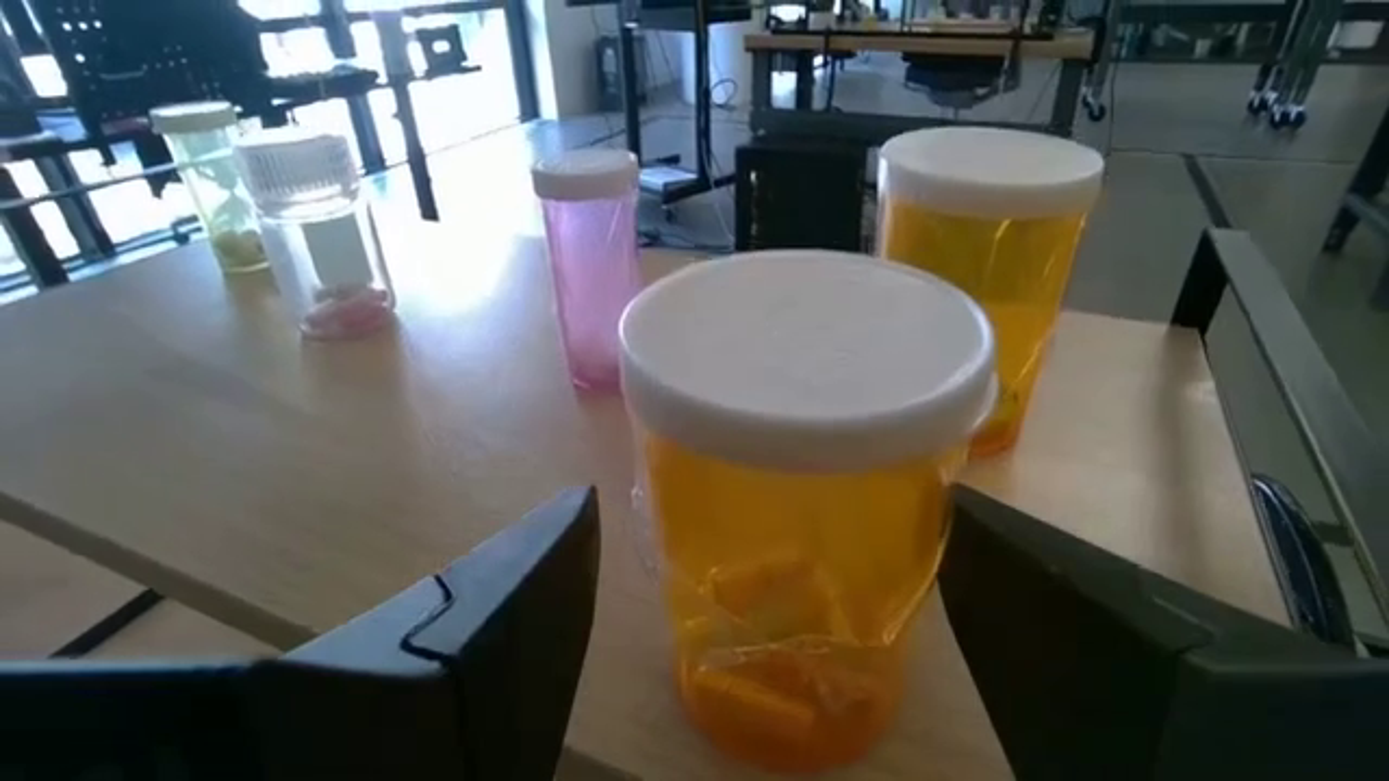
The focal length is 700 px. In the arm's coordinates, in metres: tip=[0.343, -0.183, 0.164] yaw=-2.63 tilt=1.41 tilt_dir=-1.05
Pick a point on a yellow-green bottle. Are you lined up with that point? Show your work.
Yellow-green bottle: at (200, 185)
Where the gripper would land if lowered vertically: (777, 511)
Offset right in the image ≈ -0.207 m
Offset up in the image ≈ 0.184 m
Image right, in the arm's axes = (cos(yaw), sin(yaw)) = (cos(-2.63), sin(-2.63)) = (-0.872, -0.490)
Image up, in the arm's axes = (-sin(yaw), cos(yaw)) = (0.490, -0.872)
Move = offset right × image right + offset up × image up = -0.207 × (-0.872, -0.490) + 0.184 × (0.490, -0.872) = (0.271, -0.059) m
Target = tip + move = (0.343, -0.183) + (0.271, -0.059) = (0.614, -0.242) m
Length of the move = √(0.271² + (-0.059)²) = 0.277 m
Lined up (within 0.02 m)? 0.277 ≥ 0.02, so no
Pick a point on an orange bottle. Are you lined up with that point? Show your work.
Orange bottle: at (806, 487)
Where the gripper would land if lowered vertically: (777, 511)
Offset right in the image ≈ 0.002 m
Offset up in the image ≈ -0.025 m, ignoring height (the point only appears above the landing spot because of the viewpoint)
Image right, in the arm's axes = (cos(yaw), sin(yaw)) = (cos(-2.63), sin(-2.63)) = (-0.872, -0.490)
Image up, in the arm's axes = (-sin(yaw), cos(yaw)) = (0.490, -0.872)
Move = offset right × image right + offset up × image up = 0.002 × (-0.872, -0.490) + (-0.025) × (0.490, -0.872) = (-0.014, 0.021) m
Target = tip + move = (0.343, -0.183) + (-0.014, 0.021) = (0.329, -0.162) m
Length of the move = √((-0.014)² + 0.021²) = 0.025 m
Lined up (within 0.02 m)? 0.025 ≥ 0.02, so no
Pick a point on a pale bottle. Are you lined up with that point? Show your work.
Pale bottle: at (322, 233)
Where the gripper would land if lowered vertically: (777, 511)
Offset right in the image ≈ -0.132 m
Offset up in the image ≈ 0.127 m
Image right, in the arm's axes = (cos(yaw), sin(yaw)) = (cos(-2.63), sin(-2.63)) = (-0.872, -0.490)
Image up, in the arm's axes = (-sin(yaw), cos(yaw)) = (0.490, -0.872)
Move = offset right × image right + offset up × image up = -0.132 × (-0.872, -0.490) + 0.127 × (0.490, -0.872) = (0.177, -0.046) m
Target = tip + move = (0.343, -0.183) + (0.177, -0.046) = (0.520, -0.229) m
Length of the move = √(0.177² + (-0.046)²) = 0.183 m
Lined up (within 0.02 m)? 0.183 ≥ 0.02, so no
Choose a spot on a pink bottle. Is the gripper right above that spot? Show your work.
Pink bottle: at (589, 263)
Where the gripper would land if lowered vertically: (777, 511)
Offset right in the image ≈ -0.040 m
Offset up in the image ≈ 0.084 m
Image right, in the arm's axes = (cos(yaw), sin(yaw)) = (cos(-2.63), sin(-2.63)) = (-0.872, -0.490)
Image up, in the arm's axes = (-sin(yaw), cos(yaw)) = (0.490, -0.872)
Move = offset right × image right + offset up × image up = -0.040 × (-0.872, -0.490) + 0.084 × (0.490, -0.872) = (0.076, -0.054) m
Target = tip + move = (0.343, -0.183) + (0.076, -0.054) = (0.419, -0.237) m
Length of the move = √(0.076² + (-0.054)²) = 0.093 m
Lined up (within 0.02 m)? 0.093 ≥ 0.02, so no
